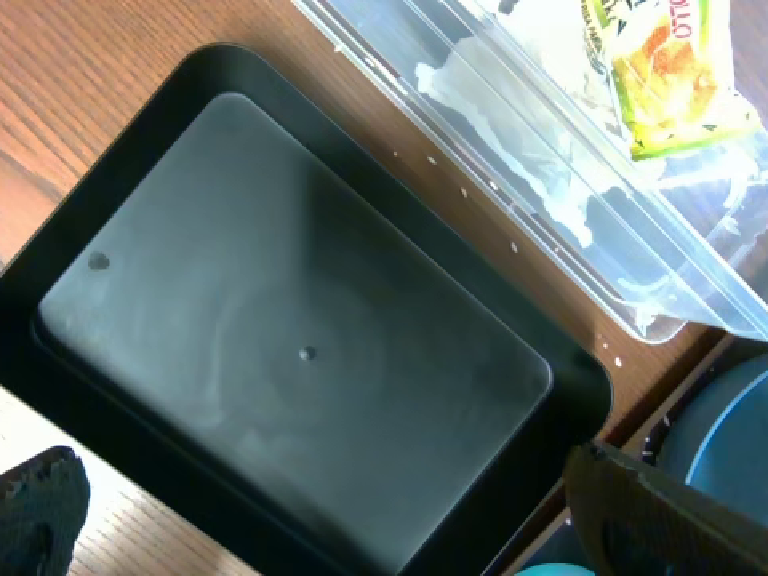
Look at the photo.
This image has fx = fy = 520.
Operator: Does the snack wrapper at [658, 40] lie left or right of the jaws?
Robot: Right
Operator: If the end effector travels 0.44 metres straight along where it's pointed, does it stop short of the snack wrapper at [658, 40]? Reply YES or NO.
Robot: NO
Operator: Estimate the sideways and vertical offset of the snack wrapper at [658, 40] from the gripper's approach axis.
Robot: Right 0.157 metres, then up 0.071 metres
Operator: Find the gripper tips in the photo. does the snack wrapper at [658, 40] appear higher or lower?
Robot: Higher
